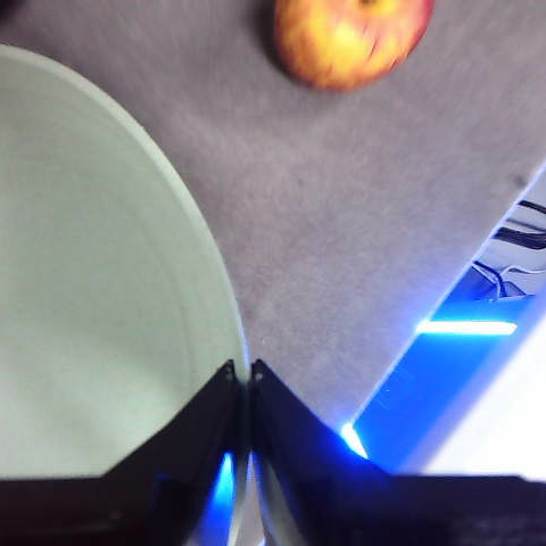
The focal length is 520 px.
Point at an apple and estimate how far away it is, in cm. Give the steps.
Position in the image: (338, 44)
Opposite edges: (276, 44), (415, 44)
Size in the image = 415 − 276 = 139 px
Actual size ≈ 6.6 cm
Distance from the camera = focal length × actual size / size in the image = 520 × 6.6 / 139 = 24.7 cm
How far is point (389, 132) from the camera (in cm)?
29.0
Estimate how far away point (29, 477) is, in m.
0.182
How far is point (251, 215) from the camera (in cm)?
28.3
